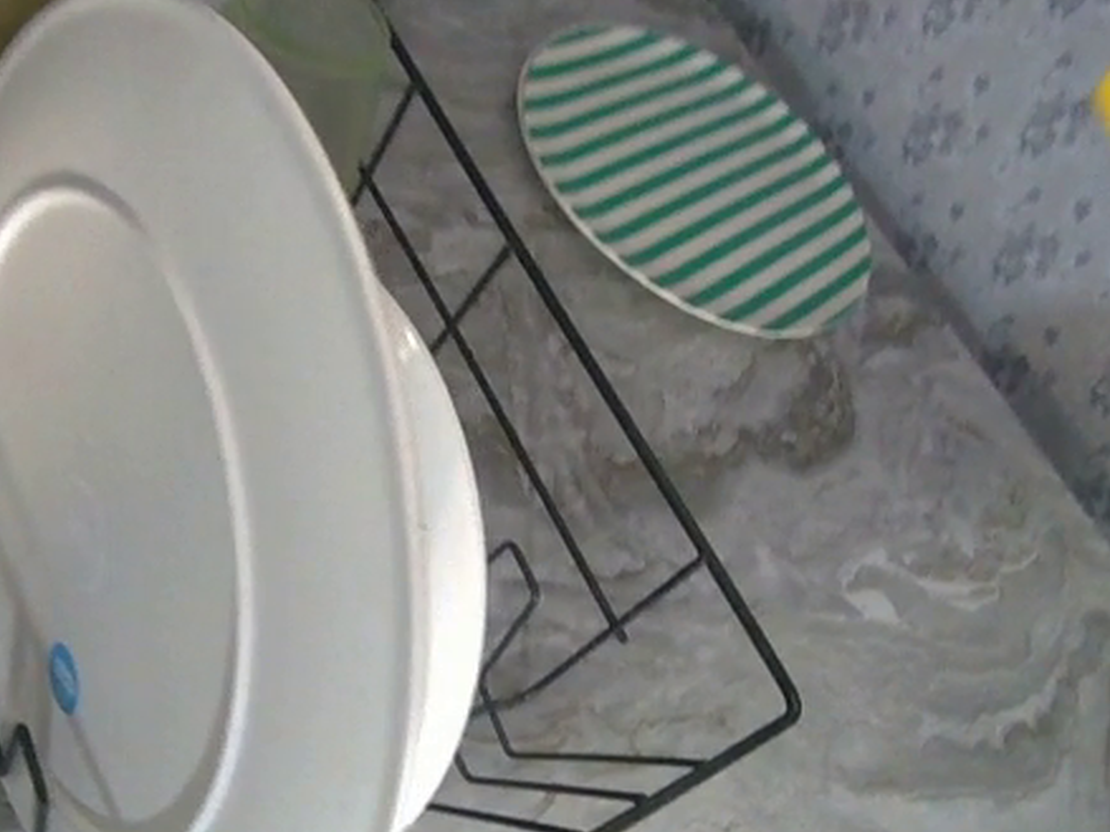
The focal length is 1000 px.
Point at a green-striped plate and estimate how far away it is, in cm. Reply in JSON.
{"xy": [681, 168], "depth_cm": 63.1}
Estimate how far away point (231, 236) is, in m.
0.18
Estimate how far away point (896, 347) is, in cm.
64.8
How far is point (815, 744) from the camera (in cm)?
47.4
